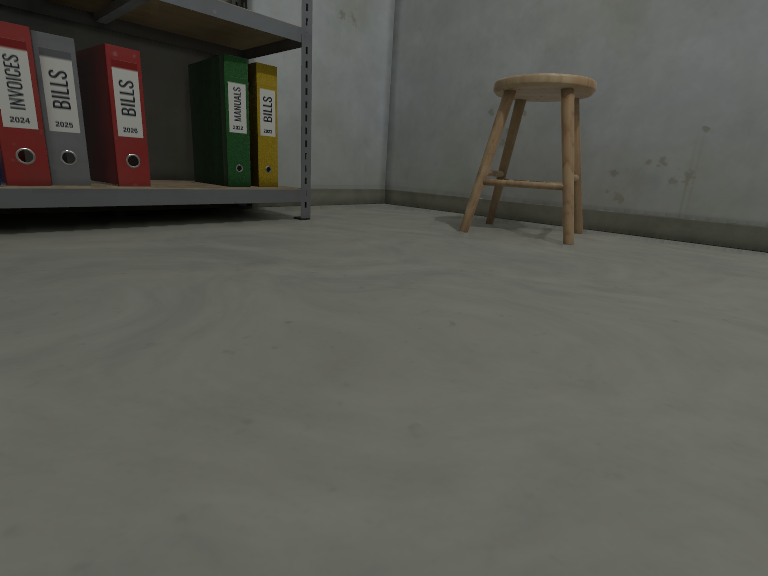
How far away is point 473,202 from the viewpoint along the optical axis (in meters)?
1.34

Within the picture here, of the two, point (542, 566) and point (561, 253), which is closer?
point (542, 566)

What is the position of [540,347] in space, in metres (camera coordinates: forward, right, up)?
(0.478, 0.171, -0.065)

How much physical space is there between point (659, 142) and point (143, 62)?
1667mm

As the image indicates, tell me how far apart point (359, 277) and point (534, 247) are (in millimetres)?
607

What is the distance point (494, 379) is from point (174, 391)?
0.888 feet

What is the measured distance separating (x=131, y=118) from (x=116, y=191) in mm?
191

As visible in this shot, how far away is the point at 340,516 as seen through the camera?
9.15 inches

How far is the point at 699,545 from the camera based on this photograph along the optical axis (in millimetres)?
227

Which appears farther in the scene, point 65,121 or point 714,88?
point 714,88

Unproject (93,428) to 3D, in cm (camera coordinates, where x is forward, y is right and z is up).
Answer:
(29.5, -19.5, -9.4)

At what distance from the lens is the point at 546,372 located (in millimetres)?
418

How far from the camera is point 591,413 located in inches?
13.74

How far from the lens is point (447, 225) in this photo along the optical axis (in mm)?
1514

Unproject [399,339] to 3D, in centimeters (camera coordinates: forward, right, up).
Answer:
(47.8, 1.7, -5.6)

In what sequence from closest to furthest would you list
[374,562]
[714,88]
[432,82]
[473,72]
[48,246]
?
[374,562], [48,246], [714,88], [473,72], [432,82]

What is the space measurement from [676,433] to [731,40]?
148.6 centimetres

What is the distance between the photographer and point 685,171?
1.40 m

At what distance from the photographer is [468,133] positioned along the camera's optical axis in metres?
1.90

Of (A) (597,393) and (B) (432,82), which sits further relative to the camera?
(B) (432,82)

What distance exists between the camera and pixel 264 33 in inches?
52.87

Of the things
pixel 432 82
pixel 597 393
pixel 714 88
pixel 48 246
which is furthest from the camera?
pixel 432 82

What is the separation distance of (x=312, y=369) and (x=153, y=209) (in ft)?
4.37
